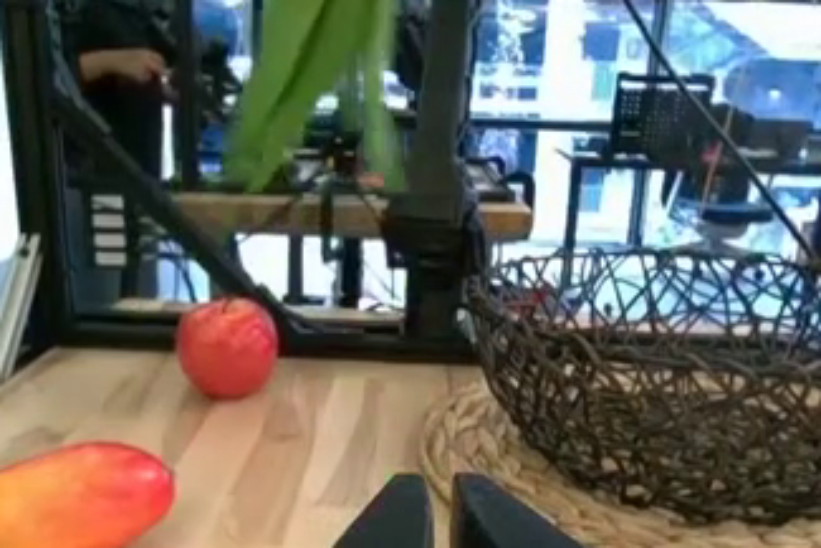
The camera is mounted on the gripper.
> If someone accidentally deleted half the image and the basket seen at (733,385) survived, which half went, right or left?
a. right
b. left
b
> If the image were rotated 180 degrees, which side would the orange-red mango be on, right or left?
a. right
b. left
a
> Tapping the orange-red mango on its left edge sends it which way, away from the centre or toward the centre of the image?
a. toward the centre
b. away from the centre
a
